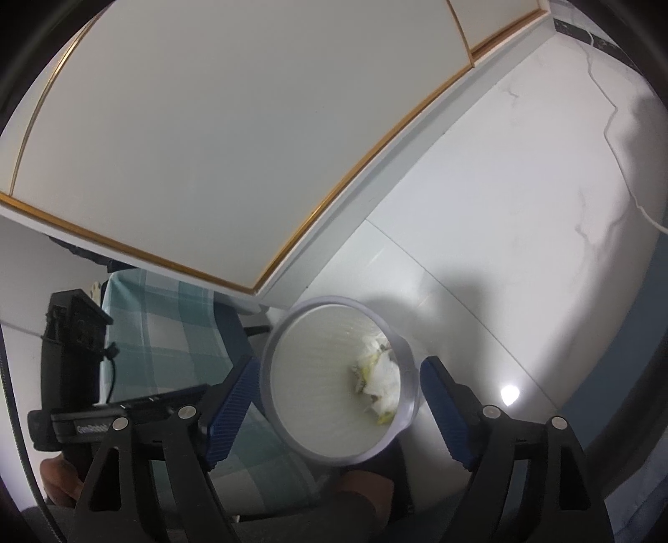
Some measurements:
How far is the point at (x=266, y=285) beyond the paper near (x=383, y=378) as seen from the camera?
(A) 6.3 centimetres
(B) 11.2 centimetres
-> B
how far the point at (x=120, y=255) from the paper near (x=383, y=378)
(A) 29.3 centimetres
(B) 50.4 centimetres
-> B
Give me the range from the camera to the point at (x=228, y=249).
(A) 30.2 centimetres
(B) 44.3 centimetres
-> B
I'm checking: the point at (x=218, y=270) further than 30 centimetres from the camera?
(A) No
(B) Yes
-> B
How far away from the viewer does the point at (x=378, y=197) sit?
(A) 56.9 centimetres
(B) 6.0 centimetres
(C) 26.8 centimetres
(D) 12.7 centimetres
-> A
